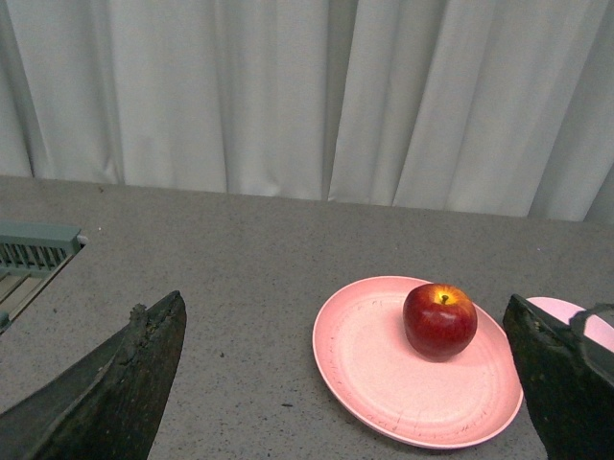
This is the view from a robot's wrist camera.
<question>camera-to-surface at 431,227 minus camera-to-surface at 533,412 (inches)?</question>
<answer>Measured from the camera, the surface at 431,227 sits behind the surface at 533,412 by 23.6 in.</answer>
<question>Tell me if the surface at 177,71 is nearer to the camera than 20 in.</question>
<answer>nope</answer>
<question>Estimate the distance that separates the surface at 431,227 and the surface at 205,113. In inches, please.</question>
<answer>The 3D distance between the surface at 431,227 and the surface at 205,113 comes to 17.6 in.</answer>
